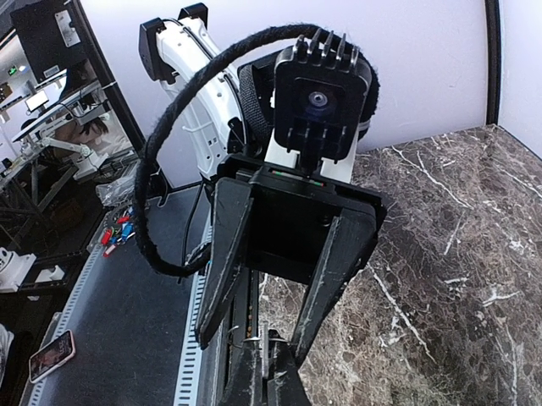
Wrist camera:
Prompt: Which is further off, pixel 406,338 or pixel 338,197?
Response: pixel 406,338

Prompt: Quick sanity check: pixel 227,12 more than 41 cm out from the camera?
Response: yes

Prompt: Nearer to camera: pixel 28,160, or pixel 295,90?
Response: pixel 295,90

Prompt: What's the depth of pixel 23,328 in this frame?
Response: 56 cm

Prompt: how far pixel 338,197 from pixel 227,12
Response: 59 cm

